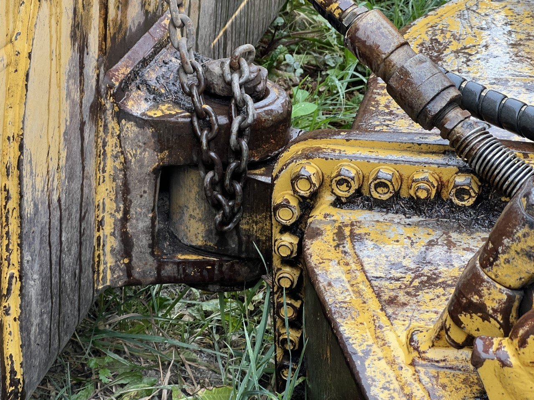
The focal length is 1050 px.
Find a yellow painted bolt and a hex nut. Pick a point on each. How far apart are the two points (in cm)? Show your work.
Yellow painted bolt: pixel (346, 180), depth ≈ 102.8 cm
Hex nut: pixel (306, 178), depth ≈ 103.6 cm
Difference in the image plane ≈ 3.9 cm
Depth difference = 103.6 - 102.8 = 0.8 cm
Straight-line distance = √(difference in the image plane² + depth difference²) = √(3.9² + 0.8²) = 4.0 cm
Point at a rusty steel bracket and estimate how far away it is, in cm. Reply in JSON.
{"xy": [171, 180], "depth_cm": 118.9}
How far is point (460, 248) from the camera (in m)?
0.98
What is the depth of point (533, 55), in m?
1.38
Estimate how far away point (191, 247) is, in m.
1.21
